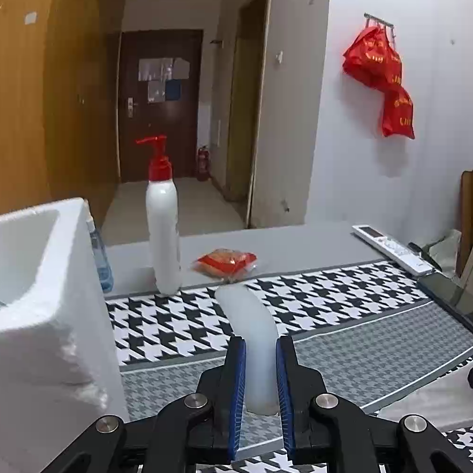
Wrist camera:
Input: What is the true length of the small packet near (224, 263), not its size in pixels in millimetres?
Output: It's about 83 mm long.
Input: Tell me the distance from the camera to the white foam box near (17, 361). (in millimetres)
Output: Close to 90 mm.
Input: Range to the small packet near (224, 263) in millimetres?
Output: 411 mm.
Input: Please determine how far apart the small packet near (224, 263) and the white foam box near (17, 361) are. (in millimetres)
Output: That's roughly 330 mm.
Input: Need depth of the remote near (379, 240) from the camera. (in millimetres)
Output: Roughly 532 mm from the viewpoint.
